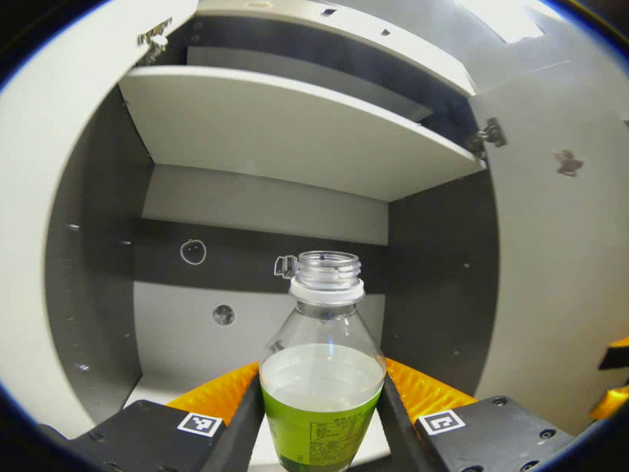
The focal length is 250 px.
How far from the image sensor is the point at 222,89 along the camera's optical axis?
0.208 metres

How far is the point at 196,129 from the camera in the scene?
285 millimetres

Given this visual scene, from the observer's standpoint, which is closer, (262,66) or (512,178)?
(512,178)

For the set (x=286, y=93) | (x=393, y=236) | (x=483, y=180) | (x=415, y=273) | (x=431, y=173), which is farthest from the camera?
(x=393, y=236)

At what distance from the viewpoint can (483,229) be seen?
1.029 ft

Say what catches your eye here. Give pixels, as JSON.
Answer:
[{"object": "clear bottle", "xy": [320, 395]}]

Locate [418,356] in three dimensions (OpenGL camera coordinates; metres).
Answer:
(0.196, -0.257, -0.385)

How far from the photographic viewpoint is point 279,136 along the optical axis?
12.29 inches

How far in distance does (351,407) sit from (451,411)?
44mm

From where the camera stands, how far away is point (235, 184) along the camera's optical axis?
43.3cm

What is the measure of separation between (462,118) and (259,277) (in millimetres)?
495

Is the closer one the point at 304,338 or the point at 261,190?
the point at 304,338

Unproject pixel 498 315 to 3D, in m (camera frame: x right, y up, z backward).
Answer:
(0.254, -0.123, -0.256)

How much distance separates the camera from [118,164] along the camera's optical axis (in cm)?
22.9

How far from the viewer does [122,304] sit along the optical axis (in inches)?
10.83

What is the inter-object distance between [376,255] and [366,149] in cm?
27.1

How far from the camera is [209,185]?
41.5 centimetres

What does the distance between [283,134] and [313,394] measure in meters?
0.324
